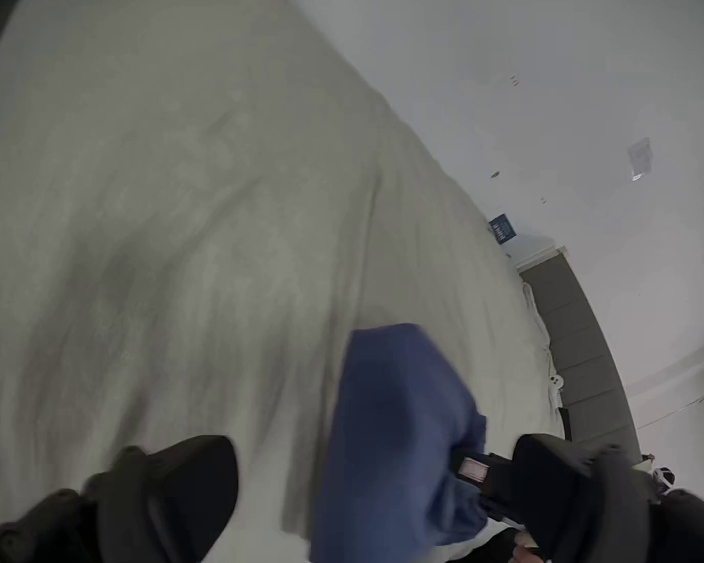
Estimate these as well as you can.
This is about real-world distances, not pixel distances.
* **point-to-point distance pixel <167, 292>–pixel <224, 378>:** 52 mm
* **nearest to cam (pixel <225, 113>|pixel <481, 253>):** pixel <225, 113>
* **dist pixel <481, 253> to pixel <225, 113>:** 749 mm
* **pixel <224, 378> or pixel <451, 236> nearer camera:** pixel <224, 378>
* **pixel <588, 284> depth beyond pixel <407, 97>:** 598 mm
